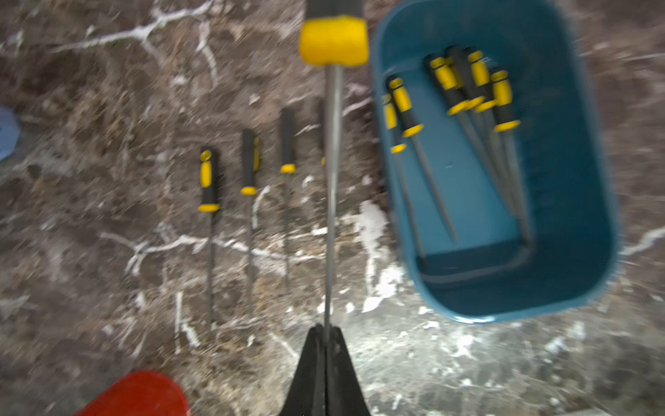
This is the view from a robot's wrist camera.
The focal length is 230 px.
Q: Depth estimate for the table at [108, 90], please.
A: around 0.251 meters
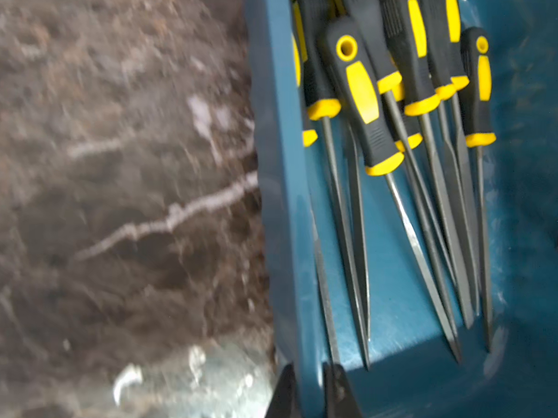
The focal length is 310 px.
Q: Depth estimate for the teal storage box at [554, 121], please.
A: around 0.142 meters
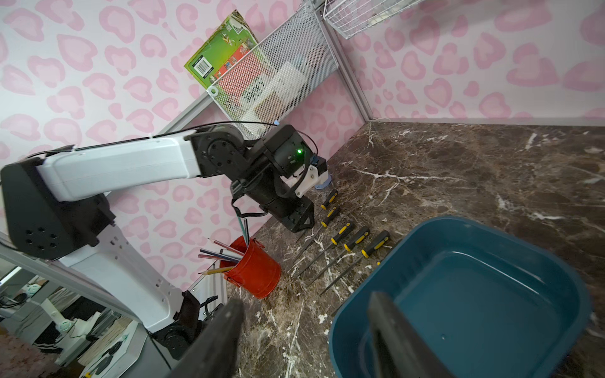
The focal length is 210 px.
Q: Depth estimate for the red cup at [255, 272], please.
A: around 0.476 meters
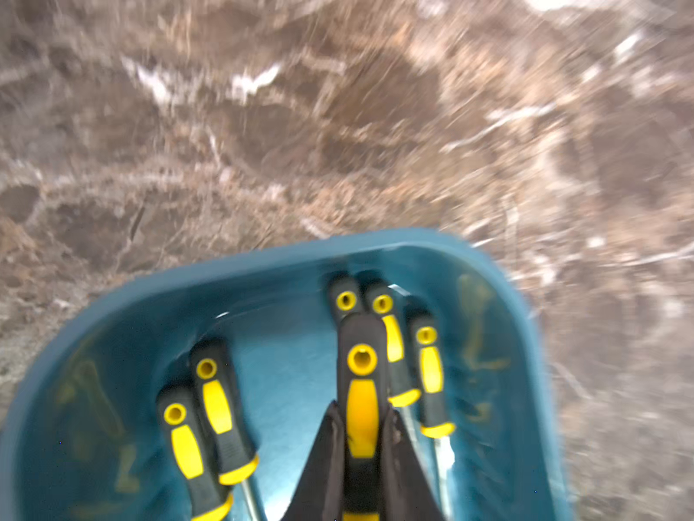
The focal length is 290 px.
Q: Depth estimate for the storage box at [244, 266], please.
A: around 0.090 meters
